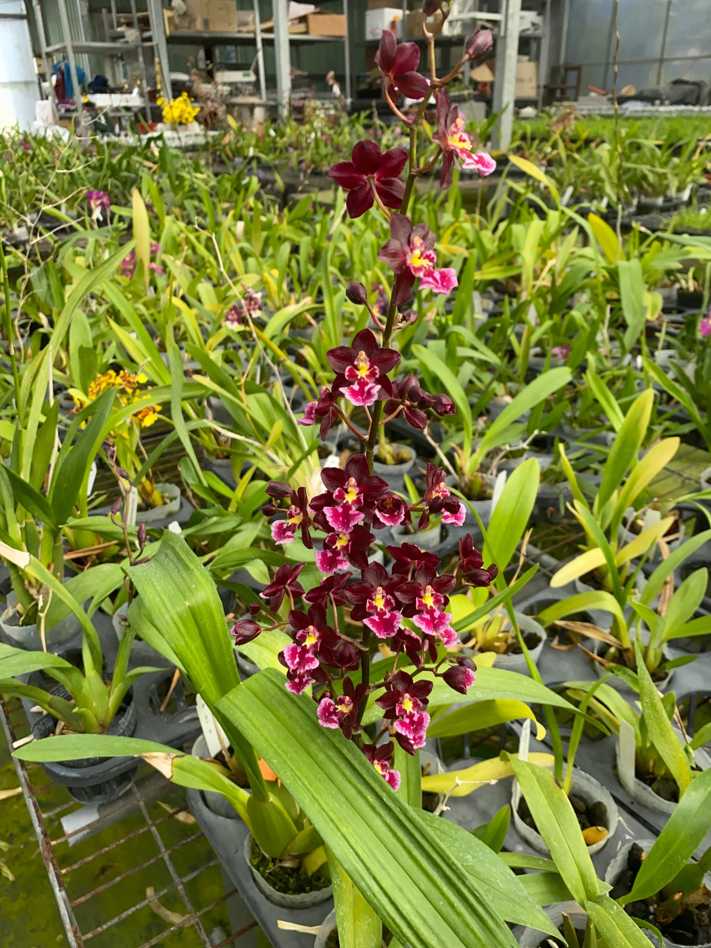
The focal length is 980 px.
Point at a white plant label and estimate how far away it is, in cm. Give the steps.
Location: (521, 756)
Edges: (514, 809), (528, 718)
Apparent size = √((528 - 514)² + (809 - 718)²) = 92 px
Real size ≈ 6.7 cm
Depth = focal length × real size / apparent size = 980 × 6.7 / 92 = 71.4 cm
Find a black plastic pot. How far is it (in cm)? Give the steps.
Location: (91, 768)
Edges: (46, 714), (124, 792)
Apparent size = √((124 - 46)² + (792 - 714)²) = 110 px
Real size ≈ 9.3 cm
Depth = focal length × real size / apparent size = 980 × 9.3 / 110 = 82.9 cm
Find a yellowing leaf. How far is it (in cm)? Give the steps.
Location: (477, 776)
Edges: (423, 789), (552, 756)
Apparent size = √((552 - 423)² + (789 - 756)²) = 133 px
Real size ≈ 10.0 cm
Depth = focal length × real size / apparent size = 980 × 10.0 / 133 = 73.7 cm
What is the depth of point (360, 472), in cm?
52.5
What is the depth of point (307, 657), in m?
0.54
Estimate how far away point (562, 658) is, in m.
0.93
